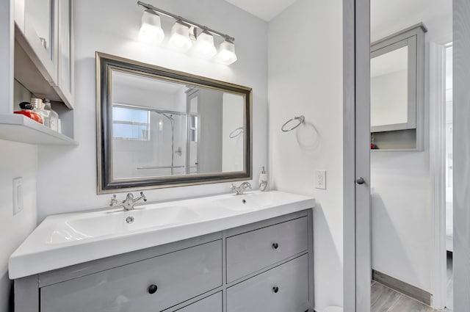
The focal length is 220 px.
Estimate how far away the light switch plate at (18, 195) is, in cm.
84.3
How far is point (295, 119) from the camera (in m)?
1.728
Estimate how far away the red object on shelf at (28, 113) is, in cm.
65.5
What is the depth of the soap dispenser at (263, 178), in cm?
187.6
